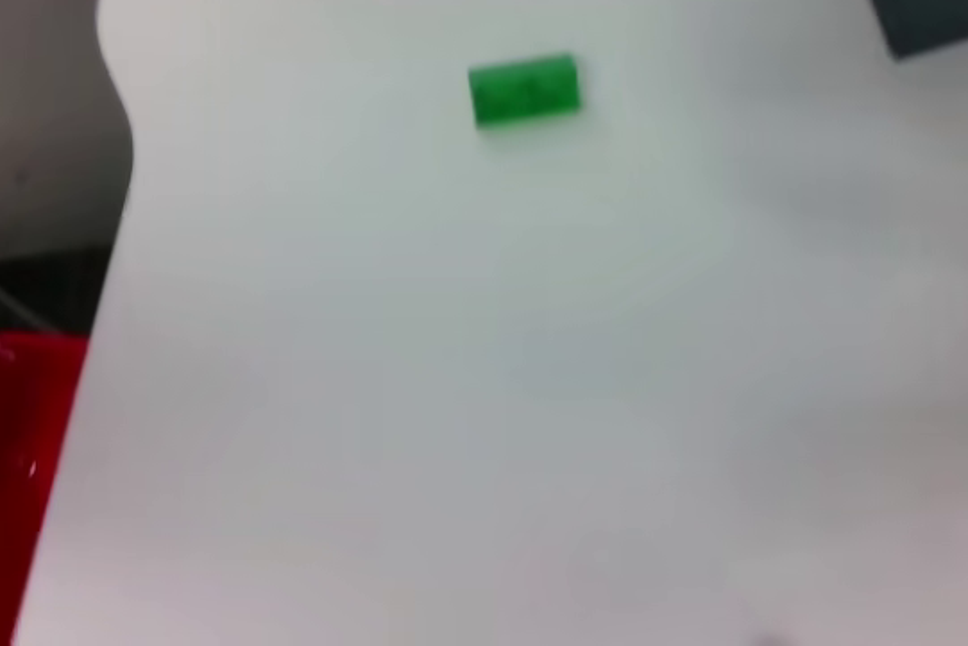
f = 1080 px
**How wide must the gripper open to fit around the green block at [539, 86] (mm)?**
About 17 mm across.

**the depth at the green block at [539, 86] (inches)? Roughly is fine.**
12 in or so.

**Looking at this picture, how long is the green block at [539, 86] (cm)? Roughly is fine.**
About 3 cm.

